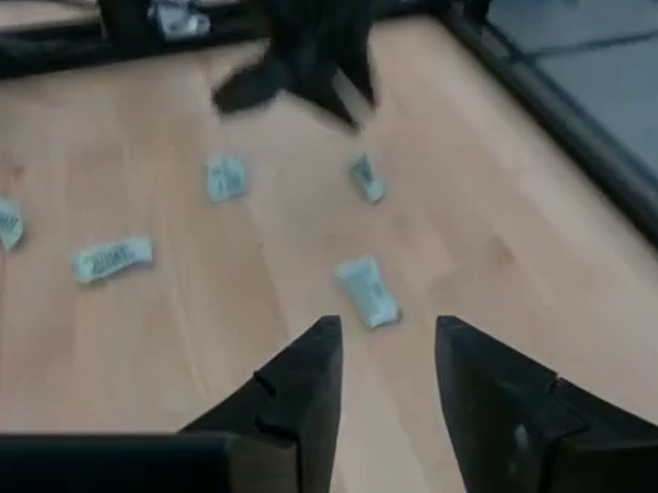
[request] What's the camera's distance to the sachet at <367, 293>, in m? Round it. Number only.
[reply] 0.36
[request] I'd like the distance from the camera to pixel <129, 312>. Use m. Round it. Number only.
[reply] 0.34
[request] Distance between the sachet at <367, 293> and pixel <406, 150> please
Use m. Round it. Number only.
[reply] 0.17
